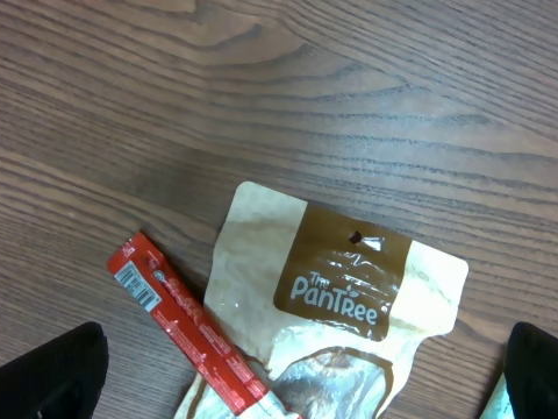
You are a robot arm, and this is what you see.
between point x=531, y=247 and point x=18, y=363 which is further from camera
Point x=531, y=247.
What depth would a depth sensor at the camera report for point x=463, y=40, in inches?
8.5 in.
From where this photo was taken, how far away is the brown pouch at x=347, y=285, in inches?
8.6 in.
What depth would a depth sensor at the camera report for point x=297, y=171, in inches?
9.1 in.
Depth reading at point x=507, y=78, in inches?
8.6 in.
Looking at this photo, what's the depth of point x=477, y=26, in inches?
8.4 in.
